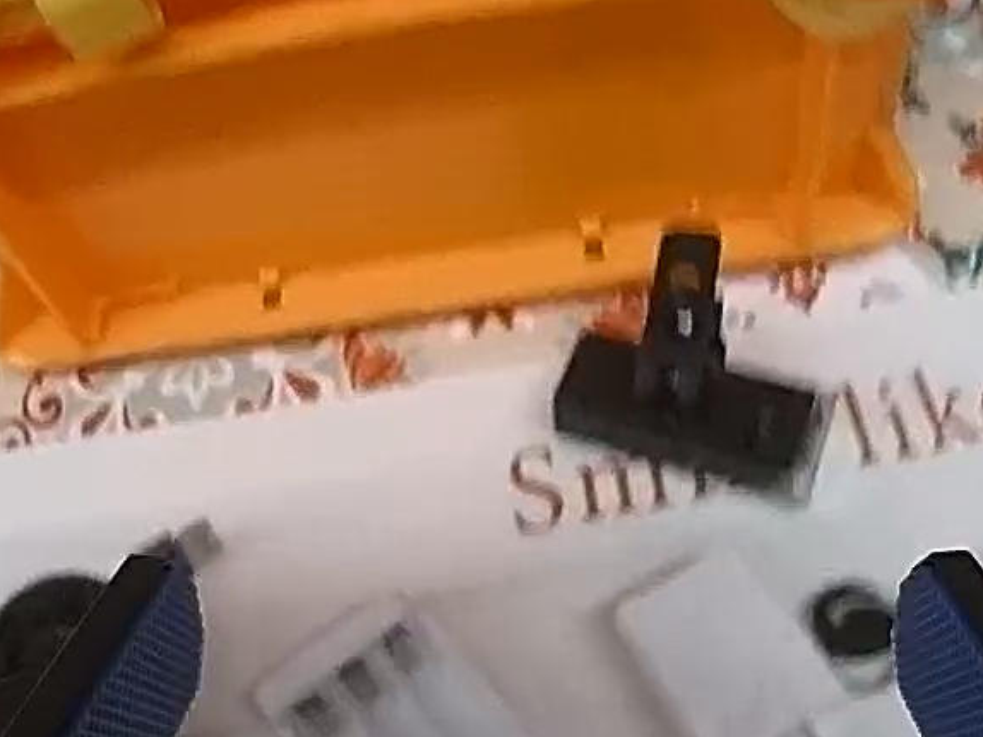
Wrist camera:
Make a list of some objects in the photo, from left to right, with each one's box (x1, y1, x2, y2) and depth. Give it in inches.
1. black clip: [553, 230, 827, 497], 10.5 in
2. small black round object: [808, 581, 894, 668], 9.6 in

